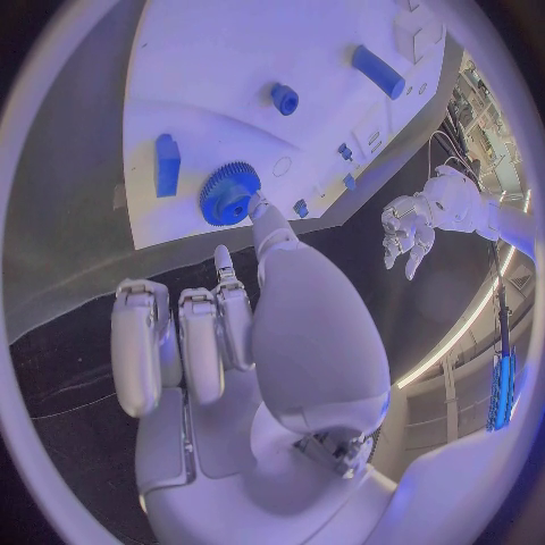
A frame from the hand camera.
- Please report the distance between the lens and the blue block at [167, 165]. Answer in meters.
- The camera is 0.062 meters from the blue block at [167, 165].
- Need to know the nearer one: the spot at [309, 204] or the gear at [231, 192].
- That's the gear at [231, 192].
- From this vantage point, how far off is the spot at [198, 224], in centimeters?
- Estimated at 15.7 centimeters.
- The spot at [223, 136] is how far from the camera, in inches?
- Estimated at 3.6 inches.
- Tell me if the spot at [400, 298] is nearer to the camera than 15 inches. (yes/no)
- no
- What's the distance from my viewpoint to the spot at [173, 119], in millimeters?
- About 63 millimeters from the camera.
